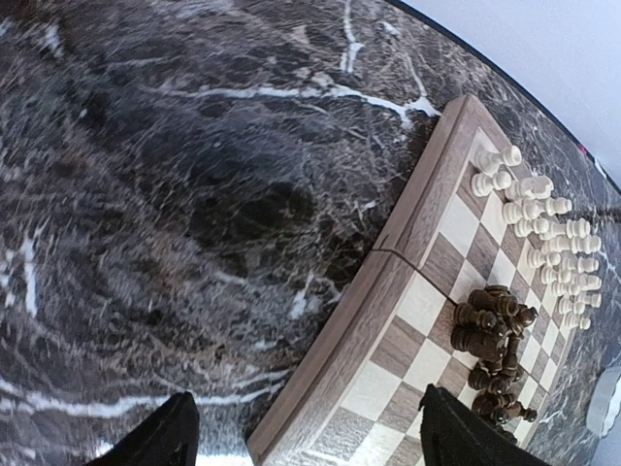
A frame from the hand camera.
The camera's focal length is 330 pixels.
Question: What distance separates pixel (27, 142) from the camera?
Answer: 13 cm

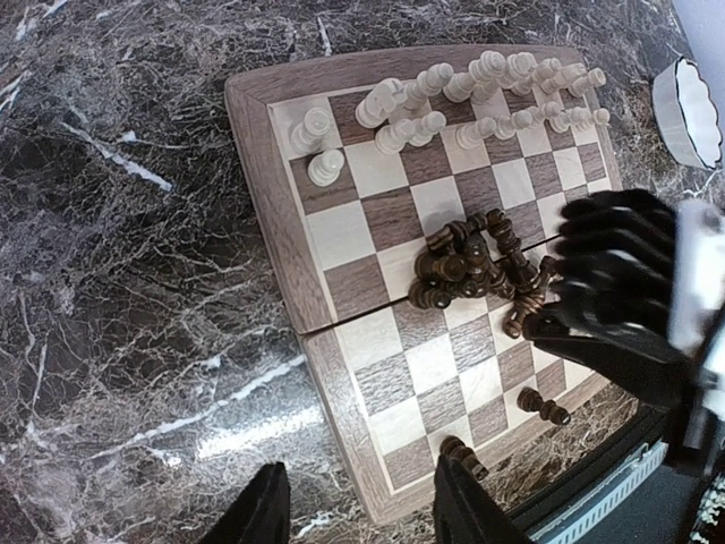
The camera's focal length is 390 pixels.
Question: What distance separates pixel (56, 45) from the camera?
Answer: 17 cm

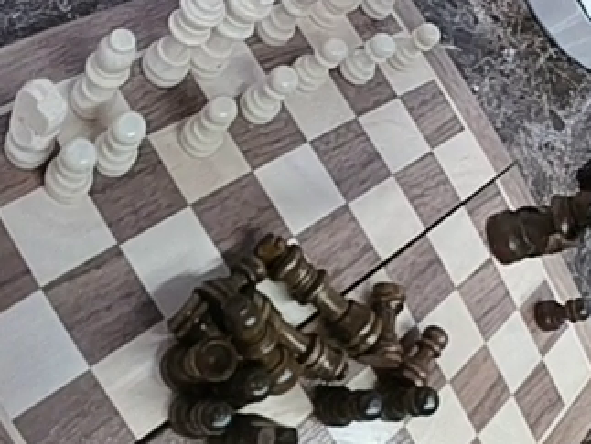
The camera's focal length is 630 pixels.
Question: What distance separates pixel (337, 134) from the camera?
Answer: 27 cm

